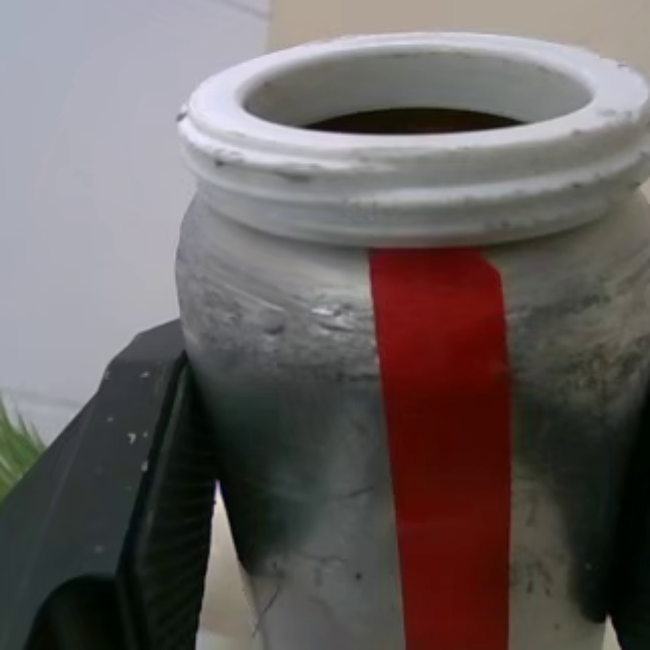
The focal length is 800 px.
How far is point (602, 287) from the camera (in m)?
0.06
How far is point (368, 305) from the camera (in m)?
0.06
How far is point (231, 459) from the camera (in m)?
0.08
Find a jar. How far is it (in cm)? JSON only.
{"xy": [420, 408], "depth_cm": 6.2}
